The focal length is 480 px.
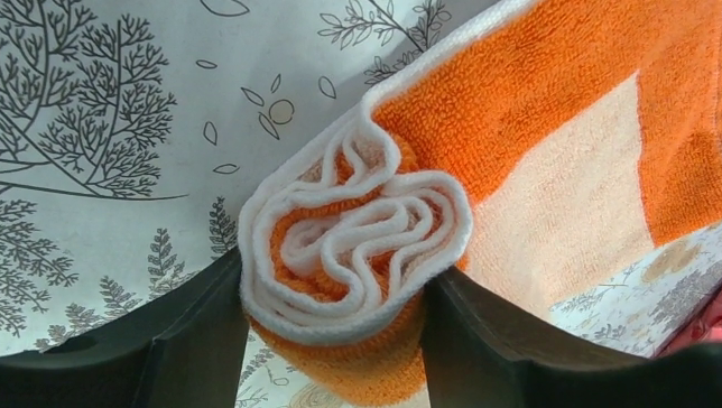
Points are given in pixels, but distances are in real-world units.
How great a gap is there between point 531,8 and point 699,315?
559mm

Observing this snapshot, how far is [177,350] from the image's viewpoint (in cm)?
7.9

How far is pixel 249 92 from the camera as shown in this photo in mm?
119

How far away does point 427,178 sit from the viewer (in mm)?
129

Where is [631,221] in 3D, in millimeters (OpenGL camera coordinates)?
(126, -8, -229)

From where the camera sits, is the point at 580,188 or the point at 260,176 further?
the point at 580,188

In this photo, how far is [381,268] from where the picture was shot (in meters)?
0.122

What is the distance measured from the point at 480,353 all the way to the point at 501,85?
8.6 centimetres

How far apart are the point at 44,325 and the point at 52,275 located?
0.019 metres

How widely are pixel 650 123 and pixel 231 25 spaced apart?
16.4 cm

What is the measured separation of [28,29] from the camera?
8.8 cm

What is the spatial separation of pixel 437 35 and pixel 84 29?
0.090 meters

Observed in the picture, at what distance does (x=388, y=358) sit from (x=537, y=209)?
91 mm

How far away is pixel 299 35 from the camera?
11.6cm

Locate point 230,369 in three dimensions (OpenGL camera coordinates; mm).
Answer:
(-32, -40, -116)

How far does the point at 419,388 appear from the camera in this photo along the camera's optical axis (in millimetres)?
148

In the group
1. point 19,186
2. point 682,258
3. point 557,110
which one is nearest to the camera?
point 19,186

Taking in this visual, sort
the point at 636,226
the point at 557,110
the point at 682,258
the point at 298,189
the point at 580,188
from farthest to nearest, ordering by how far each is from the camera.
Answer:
1. the point at 682,258
2. the point at 636,226
3. the point at 580,188
4. the point at 557,110
5. the point at 298,189

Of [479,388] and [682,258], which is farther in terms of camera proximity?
[682,258]

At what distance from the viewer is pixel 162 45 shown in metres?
0.102

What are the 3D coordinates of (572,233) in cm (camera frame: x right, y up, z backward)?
(9.1, -1.3, -21.3)

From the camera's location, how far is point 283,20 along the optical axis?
11.2 centimetres
